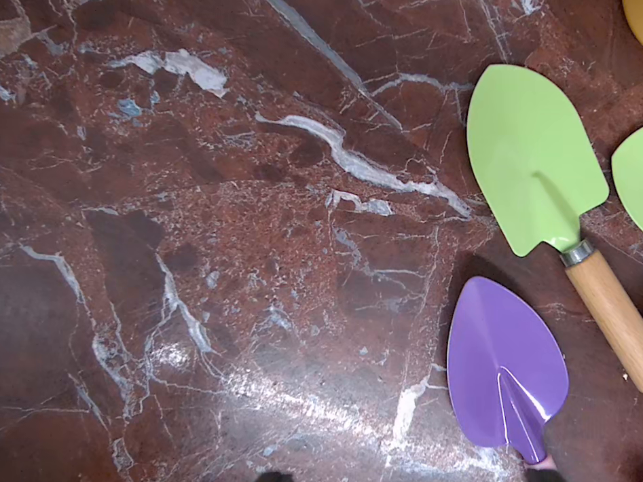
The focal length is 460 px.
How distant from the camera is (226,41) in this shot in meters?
0.246

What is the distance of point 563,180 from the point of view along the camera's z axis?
0.797 ft

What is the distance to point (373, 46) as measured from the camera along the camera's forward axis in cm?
24.3

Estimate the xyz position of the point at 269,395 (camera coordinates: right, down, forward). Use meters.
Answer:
(-0.025, 0.080, 0.263)

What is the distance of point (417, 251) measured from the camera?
0.252 meters

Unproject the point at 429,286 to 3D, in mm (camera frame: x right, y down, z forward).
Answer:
(63, 24, 254)

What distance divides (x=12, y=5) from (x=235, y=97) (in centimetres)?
10.7

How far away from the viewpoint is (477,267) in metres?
0.252

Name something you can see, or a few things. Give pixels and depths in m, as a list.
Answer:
- purple shovel (506, 366): 0.248 m

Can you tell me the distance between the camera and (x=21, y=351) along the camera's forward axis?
0.264 m

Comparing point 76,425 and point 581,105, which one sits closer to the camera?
point 581,105

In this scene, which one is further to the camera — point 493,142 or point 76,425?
point 76,425

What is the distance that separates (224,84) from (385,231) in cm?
11.0

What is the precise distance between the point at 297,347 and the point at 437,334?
0.260ft

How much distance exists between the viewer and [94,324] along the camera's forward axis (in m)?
0.262

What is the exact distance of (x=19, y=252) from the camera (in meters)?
0.259

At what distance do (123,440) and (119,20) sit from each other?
20.1 centimetres
